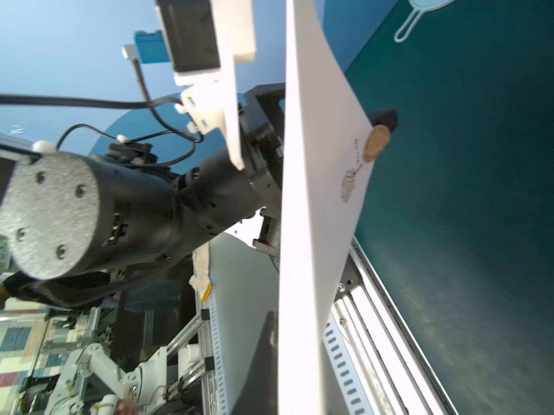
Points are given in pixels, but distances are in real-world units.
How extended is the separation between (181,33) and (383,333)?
0.402 meters

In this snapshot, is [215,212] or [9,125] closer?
[215,212]

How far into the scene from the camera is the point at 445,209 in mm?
325

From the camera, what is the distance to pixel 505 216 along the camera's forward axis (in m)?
0.278

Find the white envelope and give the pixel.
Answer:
[320, 201]

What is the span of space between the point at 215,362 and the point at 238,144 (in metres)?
0.673

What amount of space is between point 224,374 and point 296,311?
0.659 meters

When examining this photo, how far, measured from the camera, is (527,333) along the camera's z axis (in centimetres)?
25.2

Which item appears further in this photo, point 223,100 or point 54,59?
point 54,59

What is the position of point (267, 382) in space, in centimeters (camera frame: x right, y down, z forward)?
(-0.3, 4.4, 6.5)

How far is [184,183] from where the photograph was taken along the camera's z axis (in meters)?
0.168

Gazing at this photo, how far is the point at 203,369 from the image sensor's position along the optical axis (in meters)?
0.638

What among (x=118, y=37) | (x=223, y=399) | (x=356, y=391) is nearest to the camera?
(x=356, y=391)

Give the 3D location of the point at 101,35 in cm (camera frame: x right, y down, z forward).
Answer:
(-30.5, -27.8, 38.2)

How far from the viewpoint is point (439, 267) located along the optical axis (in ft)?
1.041

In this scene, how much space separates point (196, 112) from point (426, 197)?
1.110 feet

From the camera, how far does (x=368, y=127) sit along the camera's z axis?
138 mm

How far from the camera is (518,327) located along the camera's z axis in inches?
10.10
